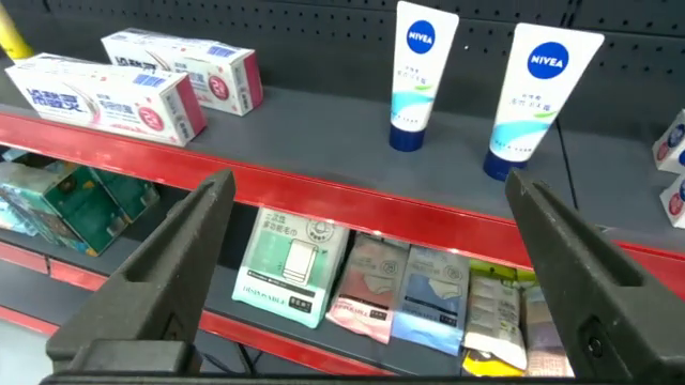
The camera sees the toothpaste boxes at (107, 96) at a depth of 0.34 metres.
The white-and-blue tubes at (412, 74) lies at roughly 0.30 metres from the camera.
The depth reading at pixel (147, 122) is 0.35 metres.
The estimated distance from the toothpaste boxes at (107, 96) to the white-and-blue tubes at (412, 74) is 0.29 metres.
